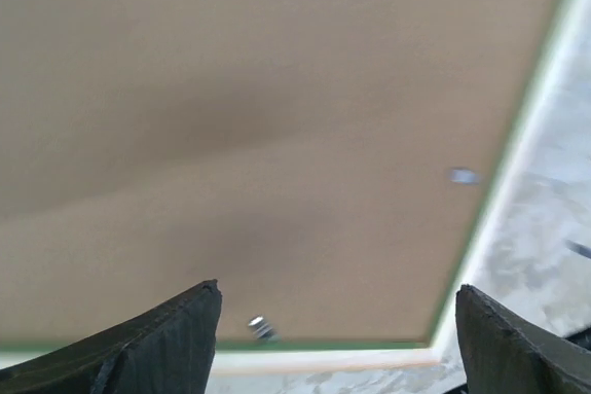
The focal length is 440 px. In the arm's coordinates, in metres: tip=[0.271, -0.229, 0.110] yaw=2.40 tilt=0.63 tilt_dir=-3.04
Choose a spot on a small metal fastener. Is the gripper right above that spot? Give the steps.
Small metal fastener: at (263, 330)
Going straight down, the gripper lands at: (270, 210)
Gap right in the image ~ -0.008 m
Gap up in the image ~ -0.070 m
Image right, in the arm's axes = (cos(yaw), sin(yaw)) = (cos(2.40), sin(2.40)) = (-0.737, 0.675)
Image up, in the arm's axes = (-sin(yaw), cos(yaw)) = (-0.675, -0.737)
Move = gap right * image right + gap up * image up = -0.008 * (-0.737, 0.675) + (-0.070) * (-0.675, -0.737) = (0.053, 0.046) m
New position = tip + move = (0.271, -0.229) + (0.053, 0.046) = (0.324, -0.183) m
Length of the move = sqrt(0.053**2 + 0.046**2) = 0.070 m
Lined up (within 0.02 m)? 0.070 >= 0.02, so no
